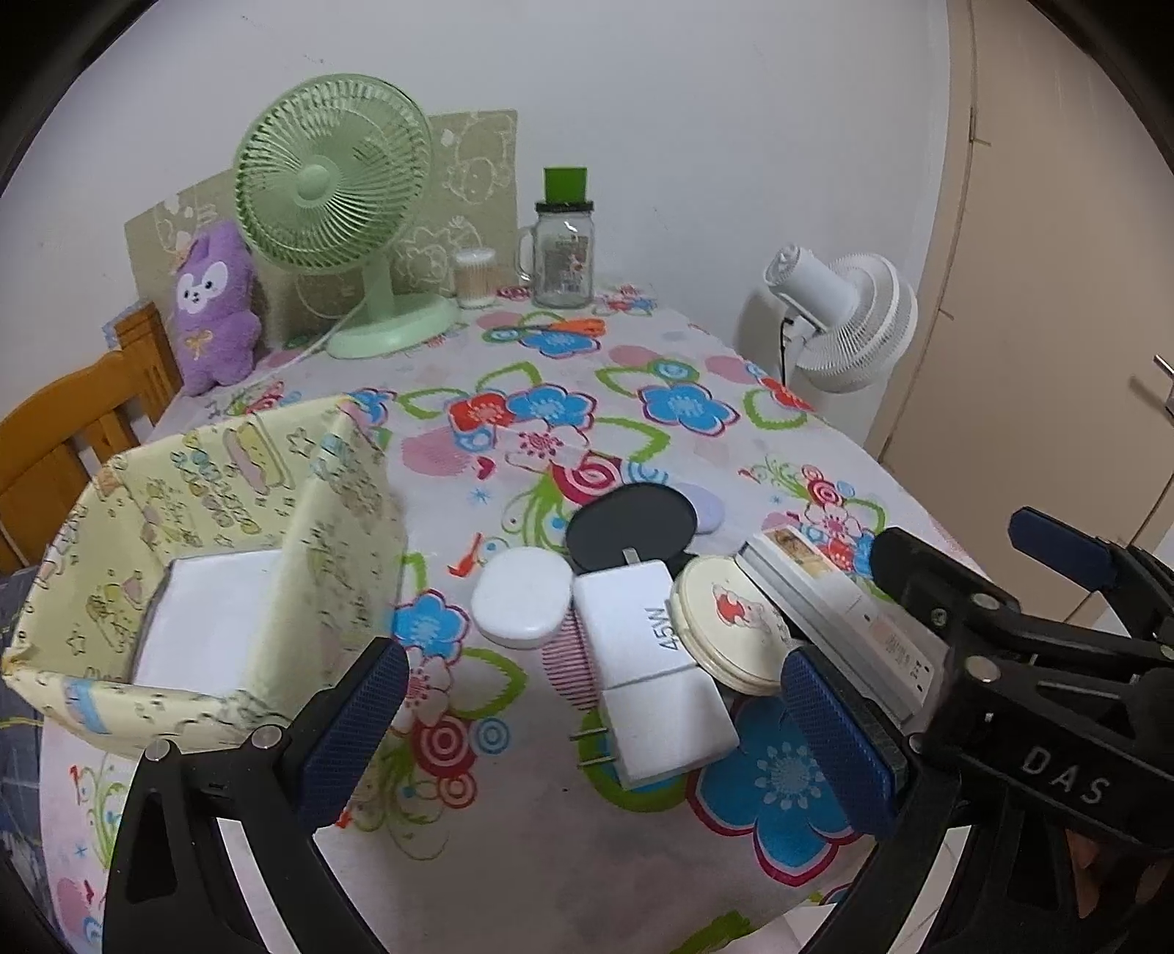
- Two claims: the purple plush toy at <226, 343> is to the left of the black round disc at <646, 518>, or the purple plush toy at <226, 343> is to the right of the black round disc at <646, 518>, from the camera's view. Which direction appears in the true claim: left or right?
= left
- If you pull the yellow printed fabric box at <295, 478> toward the centre of the photo, on which side of it are you, right or left?
= right
- Zoomed in at the top of this image and scrolling down, which of the black round disc at <646, 518> or the purple plush toy at <226, 343> comes into view first?
= the purple plush toy
- Sorting the black round disc at <646, 518> and the purple plush toy at <226, 343> by pixel row counted from the top, smallest first, which ends up first in the list: the purple plush toy at <226, 343> or the black round disc at <646, 518>?
= the purple plush toy
- If I pad the canvas so the yellow printed fabric box at <295, 478> ends up centred, which side needs the extra padding, right or left?
= left
- If a sensor reports each object's distance from the lens in meters, which reading would be lower, the purple plush toy at <226, 343> or the black round disc at <646, 518>?
= the black round disc
